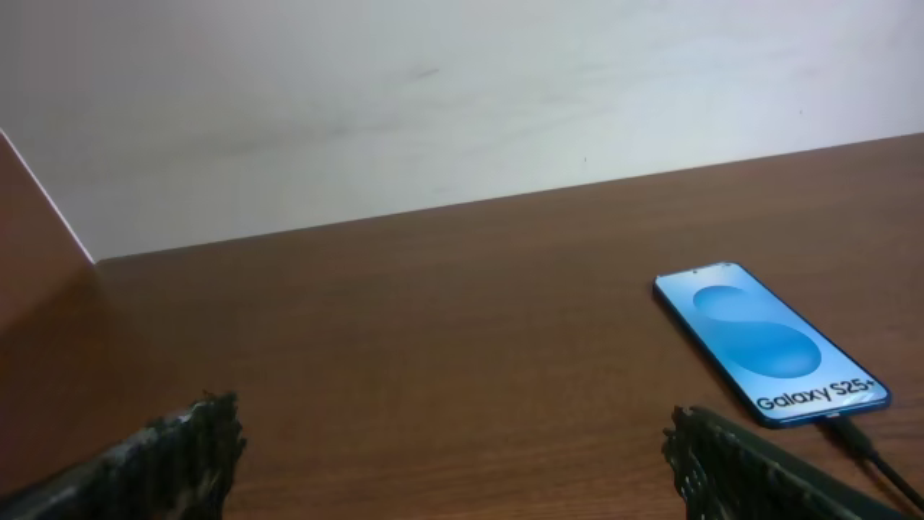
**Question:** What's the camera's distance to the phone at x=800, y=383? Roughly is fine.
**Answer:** 28 centimeters

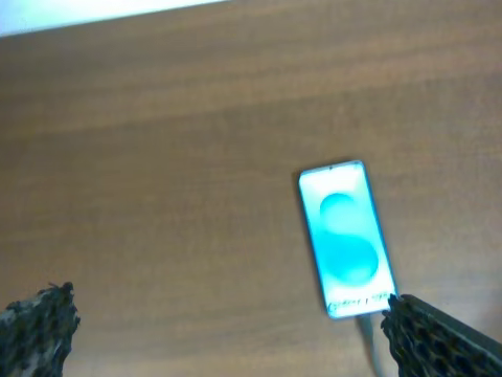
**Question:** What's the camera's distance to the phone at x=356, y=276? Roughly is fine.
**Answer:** 36 centimeters

